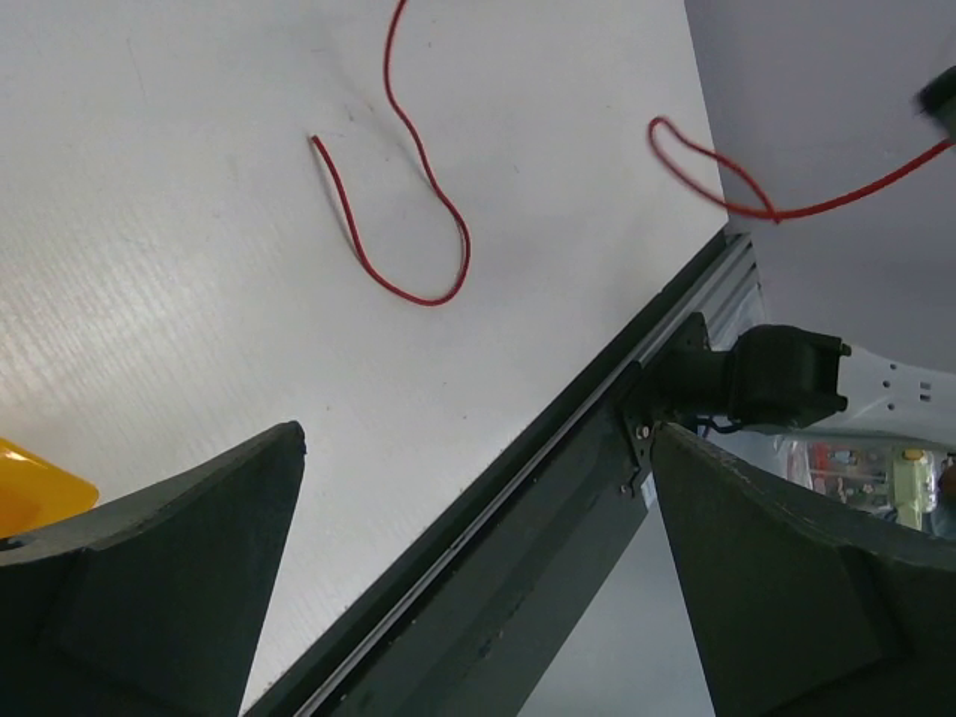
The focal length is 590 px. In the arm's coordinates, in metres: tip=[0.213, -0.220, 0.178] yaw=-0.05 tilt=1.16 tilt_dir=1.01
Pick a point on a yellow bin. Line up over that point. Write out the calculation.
Yellow bin: at (41, 493)
Spot straight below the gripper: (193, 422)
Gap right in the picture ≈ -0.071 m
Gap up in the picture ≈ -0.016 m
Picture right, in the arm's axes = (cos(yaw), sin(yaw)) = (cos(-0.05), sin(-0.05)) = (0.999, -0.050)
Picture up, in the arm's axes = (-sin(yaw), cos(yaw)) = (0.050, 0.999)
Move = gap right × picture right + gap up × picture up = -0.071 × (0.999, -0.050) + (-0.016) × (0.050, 0.999) = (-0.072, -0.012) m
Target = tip + move = (0.213, -0.220) + (-0.072, -0.012) = (0.141, -0.232) m
Distance to move = √((-0.072)² + (-0.012)²) = 0.073 m
Lined up before moving (within 0.02 m)? 0.073 ≥ 0.02, so no
